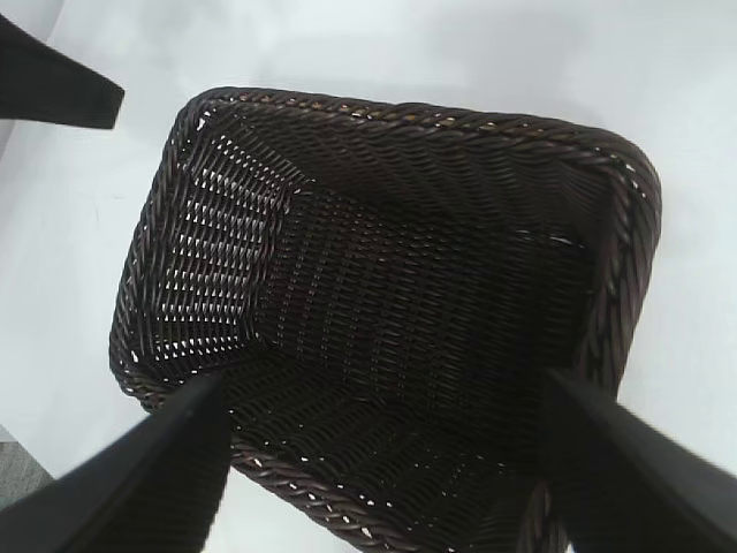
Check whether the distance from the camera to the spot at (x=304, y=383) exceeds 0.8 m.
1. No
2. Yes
1

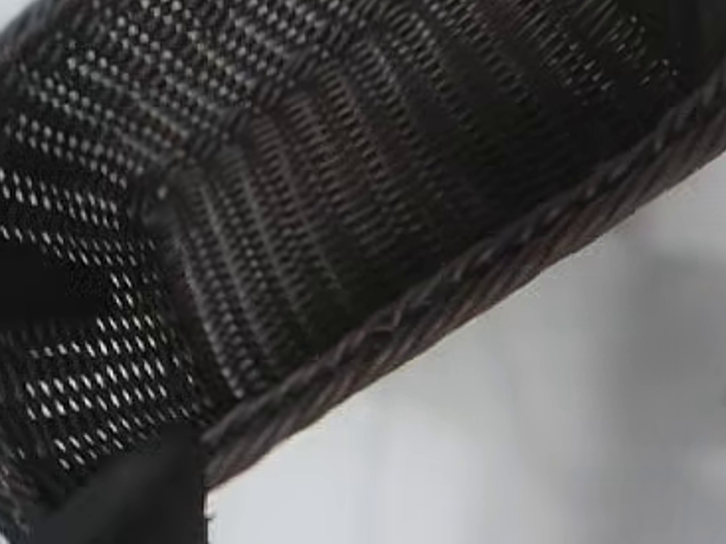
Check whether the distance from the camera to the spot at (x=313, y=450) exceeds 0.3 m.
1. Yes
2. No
1

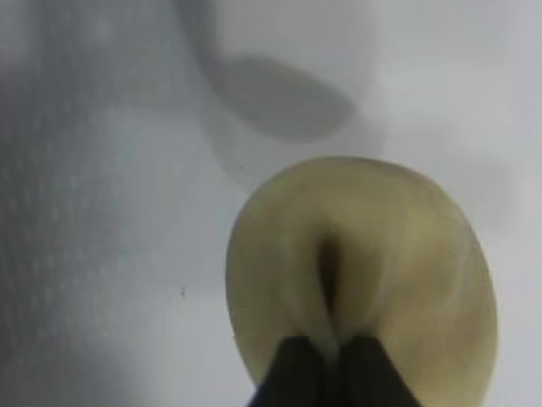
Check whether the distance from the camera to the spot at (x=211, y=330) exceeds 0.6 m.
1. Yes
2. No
2

